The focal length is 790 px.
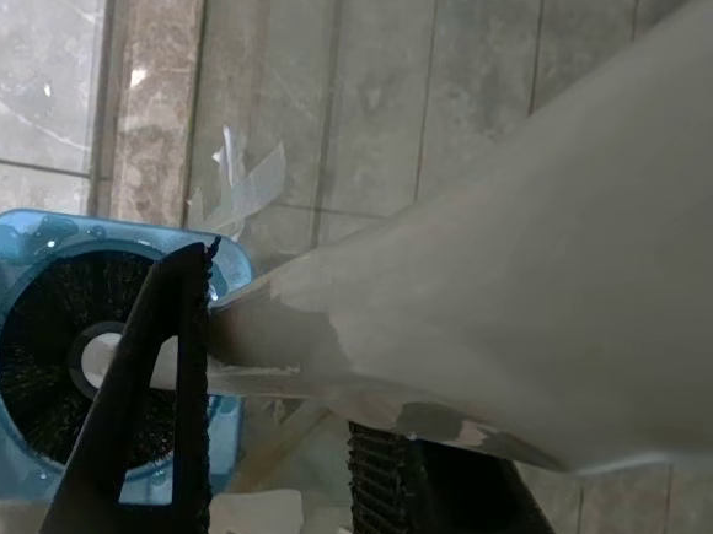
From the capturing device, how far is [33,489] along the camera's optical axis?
9.88 inches

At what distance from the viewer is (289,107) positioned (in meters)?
0.457

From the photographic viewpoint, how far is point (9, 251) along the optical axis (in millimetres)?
245

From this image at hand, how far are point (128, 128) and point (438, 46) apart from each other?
21.6 centimetres

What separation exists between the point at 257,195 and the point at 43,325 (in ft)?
0.344

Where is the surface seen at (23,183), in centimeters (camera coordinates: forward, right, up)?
(41.0, -18.1, 4.7)

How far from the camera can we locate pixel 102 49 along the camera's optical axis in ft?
1.414

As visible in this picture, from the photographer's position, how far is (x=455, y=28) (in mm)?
525

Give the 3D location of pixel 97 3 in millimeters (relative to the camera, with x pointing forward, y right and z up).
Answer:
(432, -145, 149)

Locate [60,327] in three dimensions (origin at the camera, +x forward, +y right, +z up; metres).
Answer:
(0.256, -0.100, -0.020)

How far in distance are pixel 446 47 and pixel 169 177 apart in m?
0.211

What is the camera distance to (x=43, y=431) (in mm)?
252

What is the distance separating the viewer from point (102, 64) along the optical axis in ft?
1.409

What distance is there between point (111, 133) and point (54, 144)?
1.73 inches

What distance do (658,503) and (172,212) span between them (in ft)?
1.352

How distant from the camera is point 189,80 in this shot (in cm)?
40.4

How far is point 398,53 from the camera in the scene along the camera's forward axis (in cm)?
50.2

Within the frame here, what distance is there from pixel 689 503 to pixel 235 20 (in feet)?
1.536
